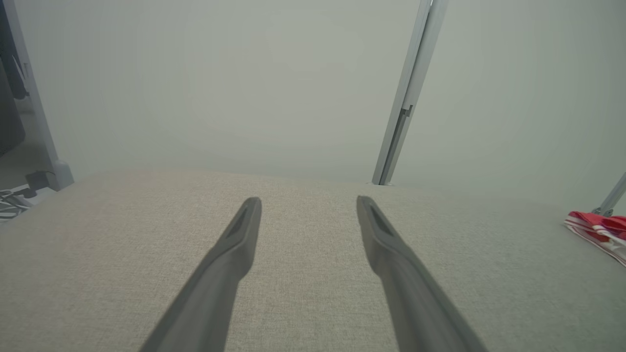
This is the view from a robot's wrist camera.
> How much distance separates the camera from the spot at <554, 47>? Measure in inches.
Approx. 25.3 in
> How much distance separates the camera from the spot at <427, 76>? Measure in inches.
Approx. 26.5 in
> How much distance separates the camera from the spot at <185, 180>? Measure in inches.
Approx. 16.0 in
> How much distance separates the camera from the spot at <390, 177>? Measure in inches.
Approx. 32.3 in
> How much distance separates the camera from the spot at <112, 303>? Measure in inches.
Approx. 7.8 in
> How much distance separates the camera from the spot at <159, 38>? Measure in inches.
Approx. 22.6 in
